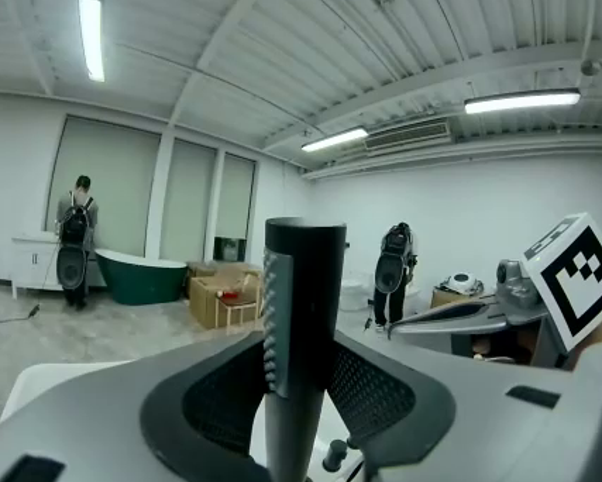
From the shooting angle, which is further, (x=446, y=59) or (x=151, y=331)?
(x=151, y=331)

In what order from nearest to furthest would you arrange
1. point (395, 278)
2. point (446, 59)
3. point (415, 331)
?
point (415, 331) → point (446, 59) → point (395, 278)

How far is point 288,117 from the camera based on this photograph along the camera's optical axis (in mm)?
2891

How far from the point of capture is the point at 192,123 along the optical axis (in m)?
2.87

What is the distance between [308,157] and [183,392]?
15.170 feet

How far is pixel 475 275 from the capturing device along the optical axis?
2.62 m

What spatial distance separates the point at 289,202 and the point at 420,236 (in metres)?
2.69

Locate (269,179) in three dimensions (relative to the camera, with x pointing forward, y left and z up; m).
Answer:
(4.204, 0.634, 1.256)

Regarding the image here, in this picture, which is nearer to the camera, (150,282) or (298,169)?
(150,282)

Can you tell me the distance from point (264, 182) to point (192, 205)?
1478 mm

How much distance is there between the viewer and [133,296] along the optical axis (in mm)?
2270

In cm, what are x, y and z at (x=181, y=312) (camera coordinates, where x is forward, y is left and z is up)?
(247.8, 153.7, -94.4)

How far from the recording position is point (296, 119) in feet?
8.36

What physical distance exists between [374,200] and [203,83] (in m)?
3.32

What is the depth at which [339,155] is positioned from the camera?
4.05 metres

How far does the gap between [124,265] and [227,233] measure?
1.96m

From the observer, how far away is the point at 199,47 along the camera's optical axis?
4.876ft

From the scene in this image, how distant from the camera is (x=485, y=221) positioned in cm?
254.5

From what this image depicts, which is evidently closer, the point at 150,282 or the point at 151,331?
the point at 151,331

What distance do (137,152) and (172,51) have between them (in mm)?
1796

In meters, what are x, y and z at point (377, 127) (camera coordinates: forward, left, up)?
(2.736, -1.112, 1.623)

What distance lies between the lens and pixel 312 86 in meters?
2.15

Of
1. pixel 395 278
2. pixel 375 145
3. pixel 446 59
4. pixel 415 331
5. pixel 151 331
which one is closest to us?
pixel 415 331
